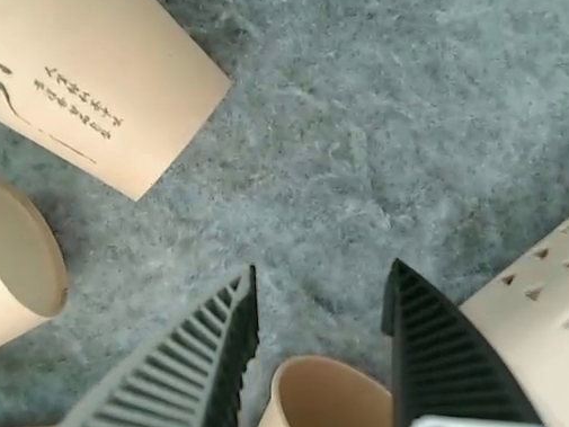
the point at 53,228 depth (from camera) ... 8.2 inches
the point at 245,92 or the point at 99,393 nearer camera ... The point at 99,393
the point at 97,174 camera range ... 6.3 inches
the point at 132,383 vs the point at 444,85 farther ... The point at 444,85
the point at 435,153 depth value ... 7.9 inches
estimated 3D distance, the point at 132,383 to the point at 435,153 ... 5.9 inches
